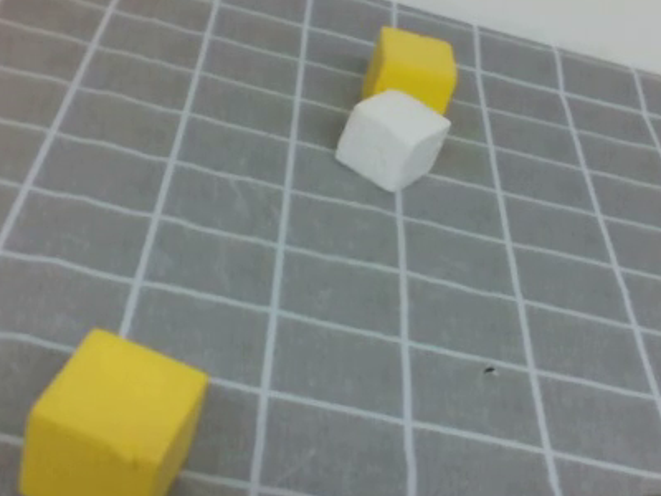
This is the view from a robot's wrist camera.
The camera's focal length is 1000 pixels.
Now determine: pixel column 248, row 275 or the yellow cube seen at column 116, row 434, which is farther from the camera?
pixel column 248, row 275

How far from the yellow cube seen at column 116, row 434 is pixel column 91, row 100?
approx. 22.1 centimeters

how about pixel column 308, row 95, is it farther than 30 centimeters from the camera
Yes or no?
yes

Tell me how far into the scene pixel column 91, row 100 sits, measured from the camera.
approx. 43.4 centimeters

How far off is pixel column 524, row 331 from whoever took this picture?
approx. 38.9 centimeters

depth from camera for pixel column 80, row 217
approx. 37.0 centimeters

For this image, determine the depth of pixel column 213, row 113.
approx. 45.3 centimeters

